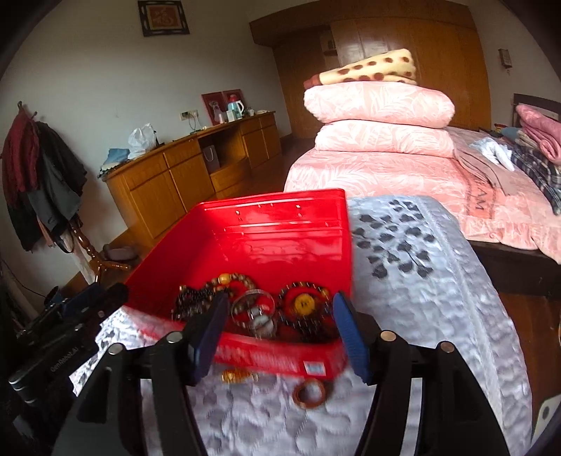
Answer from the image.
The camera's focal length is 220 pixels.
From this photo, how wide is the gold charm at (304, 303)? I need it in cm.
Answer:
About 2.2 cm.
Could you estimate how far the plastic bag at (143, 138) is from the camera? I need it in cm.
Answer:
About 127.8 cm.
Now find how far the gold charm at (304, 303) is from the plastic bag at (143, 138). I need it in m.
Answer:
About 1.736 m.
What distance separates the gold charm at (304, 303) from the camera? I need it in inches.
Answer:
About 8.4 in.
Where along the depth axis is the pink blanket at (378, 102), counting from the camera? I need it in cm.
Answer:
About 64.3 cm.
